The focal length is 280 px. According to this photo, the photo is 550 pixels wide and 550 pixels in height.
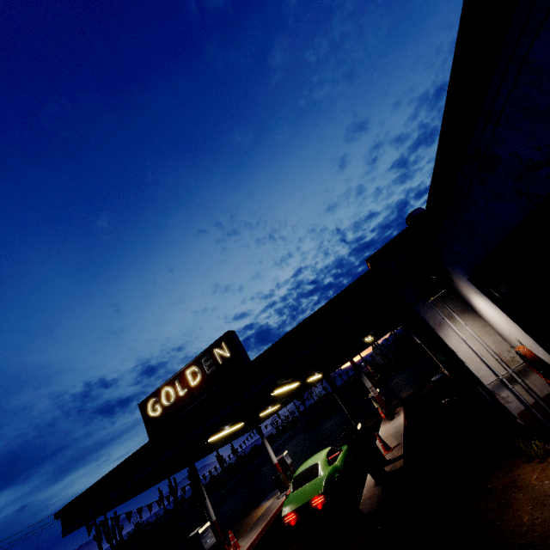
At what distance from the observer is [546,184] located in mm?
2178

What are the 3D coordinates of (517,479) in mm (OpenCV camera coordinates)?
(4438, 3747, 5027)

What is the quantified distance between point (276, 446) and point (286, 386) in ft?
157

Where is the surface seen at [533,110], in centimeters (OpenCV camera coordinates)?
(174, -111, 186)

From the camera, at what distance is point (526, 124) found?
1.97 metres

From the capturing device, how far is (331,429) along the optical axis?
27.7 metres

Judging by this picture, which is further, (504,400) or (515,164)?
(504,400)

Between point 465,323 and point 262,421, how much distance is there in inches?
732

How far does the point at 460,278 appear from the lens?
5316mm

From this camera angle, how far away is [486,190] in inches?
112

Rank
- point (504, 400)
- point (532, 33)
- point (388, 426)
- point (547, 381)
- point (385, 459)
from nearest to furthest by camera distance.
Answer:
point (532, 33) → point (547, 381) → point (504, 400) → point (385, 459) → point (388, 426)

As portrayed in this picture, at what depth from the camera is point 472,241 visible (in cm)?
387

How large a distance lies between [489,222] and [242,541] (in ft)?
50.0

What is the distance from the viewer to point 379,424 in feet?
55.5

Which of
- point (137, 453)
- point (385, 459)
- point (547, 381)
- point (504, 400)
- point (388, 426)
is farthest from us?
point (388, 426)

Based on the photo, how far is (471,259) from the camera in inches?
169

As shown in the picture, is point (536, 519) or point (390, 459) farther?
point (390, 459)

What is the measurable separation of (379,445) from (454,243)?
36.1 ft

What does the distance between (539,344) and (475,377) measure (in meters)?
1.97

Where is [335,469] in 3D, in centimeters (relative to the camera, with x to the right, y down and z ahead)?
(208, 669, 945)

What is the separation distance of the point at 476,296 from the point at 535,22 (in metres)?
4.81

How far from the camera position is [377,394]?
50.3ft

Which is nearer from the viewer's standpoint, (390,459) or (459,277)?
(459,277)
